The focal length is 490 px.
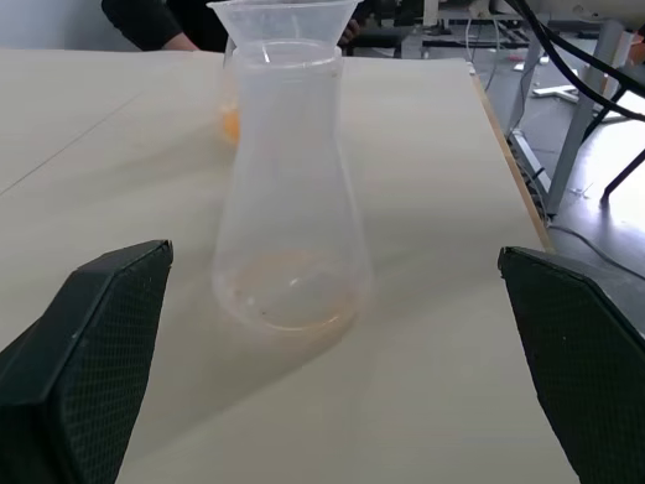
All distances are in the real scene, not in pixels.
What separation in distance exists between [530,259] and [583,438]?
0.033m

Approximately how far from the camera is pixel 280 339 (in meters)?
0.243

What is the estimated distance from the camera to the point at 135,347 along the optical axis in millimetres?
78

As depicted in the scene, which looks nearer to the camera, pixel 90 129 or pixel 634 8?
pixel 634 8

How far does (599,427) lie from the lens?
71mm

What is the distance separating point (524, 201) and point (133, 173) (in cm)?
31.6

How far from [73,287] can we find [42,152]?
1.395ft

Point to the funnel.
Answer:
(284,20)

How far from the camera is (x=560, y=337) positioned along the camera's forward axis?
0.265ft

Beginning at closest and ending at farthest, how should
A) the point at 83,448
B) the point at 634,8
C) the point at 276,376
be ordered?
1. the point at 83,448
2. the point at 276,376
3. the point at 634,8

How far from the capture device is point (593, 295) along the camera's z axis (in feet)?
0.239

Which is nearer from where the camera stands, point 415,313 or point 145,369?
point 145,369

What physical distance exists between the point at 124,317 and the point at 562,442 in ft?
0.237

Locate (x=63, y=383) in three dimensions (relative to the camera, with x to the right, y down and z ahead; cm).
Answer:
(-3.1, 1.7, 5.7)

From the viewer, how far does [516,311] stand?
99 mm

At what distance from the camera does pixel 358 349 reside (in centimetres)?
24.1

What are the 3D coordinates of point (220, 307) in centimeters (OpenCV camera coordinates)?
(-5.4, 3.5, 25.7)

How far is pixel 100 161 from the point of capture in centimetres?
41.5

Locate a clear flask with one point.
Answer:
(286,197)
